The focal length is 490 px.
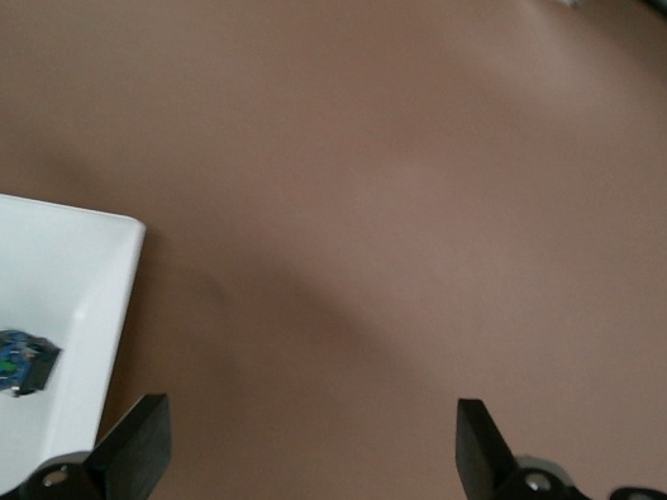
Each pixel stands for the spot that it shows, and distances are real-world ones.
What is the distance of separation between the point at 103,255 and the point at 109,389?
0.434 ft

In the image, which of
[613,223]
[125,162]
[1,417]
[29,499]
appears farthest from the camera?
[125,162]

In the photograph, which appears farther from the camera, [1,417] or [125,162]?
[125,162]

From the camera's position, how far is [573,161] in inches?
16.03

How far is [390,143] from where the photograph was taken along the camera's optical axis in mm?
423

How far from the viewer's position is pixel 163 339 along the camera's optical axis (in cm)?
43.4

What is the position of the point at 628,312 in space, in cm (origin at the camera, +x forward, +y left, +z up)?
(39.8, -24.5, -5.1)

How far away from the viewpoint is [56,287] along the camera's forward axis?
0.379m

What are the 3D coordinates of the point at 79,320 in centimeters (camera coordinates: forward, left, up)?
(37.7, 19.2, -5.3)

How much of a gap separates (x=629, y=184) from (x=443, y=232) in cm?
16.2

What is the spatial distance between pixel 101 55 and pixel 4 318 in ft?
0.800

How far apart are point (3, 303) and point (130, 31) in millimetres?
260

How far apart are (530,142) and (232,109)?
263 millimetres

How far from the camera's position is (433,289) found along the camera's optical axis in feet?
1.359

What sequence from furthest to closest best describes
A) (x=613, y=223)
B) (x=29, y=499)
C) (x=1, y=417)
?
(x=613, y=223) → (x=1, y=417) → (x=29, y=499)

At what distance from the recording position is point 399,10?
42.7 cm

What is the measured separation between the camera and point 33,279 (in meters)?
0.381

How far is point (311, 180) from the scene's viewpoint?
428 mm

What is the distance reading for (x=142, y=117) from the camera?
441mm

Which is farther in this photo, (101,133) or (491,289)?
(101,133)

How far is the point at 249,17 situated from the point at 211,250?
0.214 meters

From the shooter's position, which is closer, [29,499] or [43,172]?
[29,499]

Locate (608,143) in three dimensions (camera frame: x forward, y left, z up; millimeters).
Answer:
(405, -235, 91)
